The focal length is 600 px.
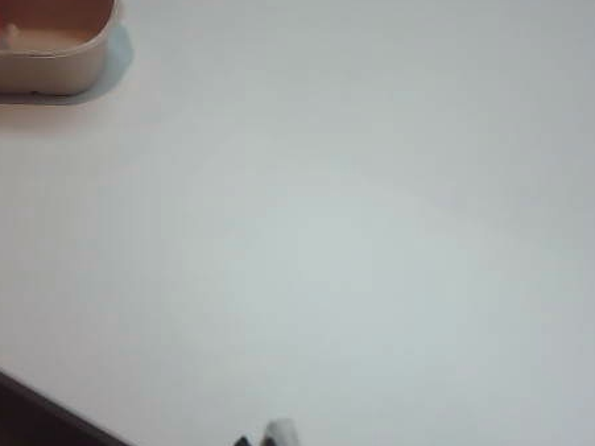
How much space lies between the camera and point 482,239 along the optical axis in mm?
389

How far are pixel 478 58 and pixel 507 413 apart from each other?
1.026ft

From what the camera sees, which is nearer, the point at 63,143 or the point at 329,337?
the point at 329,337

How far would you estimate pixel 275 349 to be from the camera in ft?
1.092

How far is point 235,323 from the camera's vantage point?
341 millimetres

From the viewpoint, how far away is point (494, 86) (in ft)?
1.602

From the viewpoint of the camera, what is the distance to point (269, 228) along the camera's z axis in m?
0.384

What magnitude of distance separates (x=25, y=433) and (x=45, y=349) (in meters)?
0.043

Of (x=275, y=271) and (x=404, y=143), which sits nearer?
(x=275, y=271)

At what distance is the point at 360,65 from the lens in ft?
1.625

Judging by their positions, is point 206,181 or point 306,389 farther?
point 206,181

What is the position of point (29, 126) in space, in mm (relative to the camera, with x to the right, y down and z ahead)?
(-188, -68, 429)

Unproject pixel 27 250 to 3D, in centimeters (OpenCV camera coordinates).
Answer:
(-16.1, 1.6, 36.4)

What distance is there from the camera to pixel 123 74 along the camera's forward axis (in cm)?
47.0

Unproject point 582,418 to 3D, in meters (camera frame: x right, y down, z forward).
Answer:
(0.152, 0.104, 0.318)

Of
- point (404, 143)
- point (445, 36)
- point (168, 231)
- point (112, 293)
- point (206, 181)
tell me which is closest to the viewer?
point (112, 293)

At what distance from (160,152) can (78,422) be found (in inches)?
7.42

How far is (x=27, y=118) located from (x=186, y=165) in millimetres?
123

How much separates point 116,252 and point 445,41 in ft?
1.102

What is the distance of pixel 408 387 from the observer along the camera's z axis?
323mm

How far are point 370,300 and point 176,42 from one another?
28.1cm

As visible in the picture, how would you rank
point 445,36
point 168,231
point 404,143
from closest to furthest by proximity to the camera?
point 168,231, point 404,143, point 445,36

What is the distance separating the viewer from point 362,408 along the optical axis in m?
0.315
